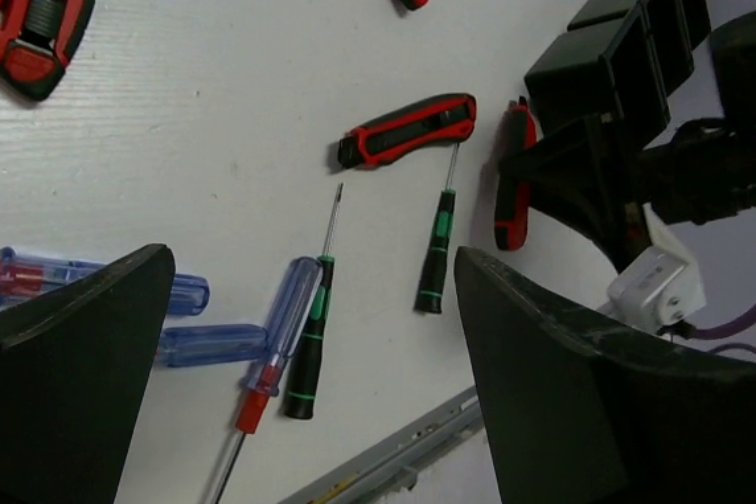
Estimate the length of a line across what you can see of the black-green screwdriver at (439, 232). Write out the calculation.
Physical span ≈ 13.1 cm
Edges: (427, 312), (452, 152)
Span in pixels = √((452 − 427)² + (312 − 152)²) = 162 px
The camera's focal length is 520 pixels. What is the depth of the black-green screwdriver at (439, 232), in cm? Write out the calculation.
Depth = focal length × physical span ÷ span in pixels = 520 × 13.1 ÷ 162 = 42.0 cm
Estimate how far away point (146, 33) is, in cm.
25.8
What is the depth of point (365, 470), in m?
0.361
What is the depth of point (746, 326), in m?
0.715
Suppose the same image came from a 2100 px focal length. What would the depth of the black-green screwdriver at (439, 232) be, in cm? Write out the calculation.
Depth = focal length × physical span ÷ span in pixels = 2100 × 13.1 ÷ 162 = 169.8 cm
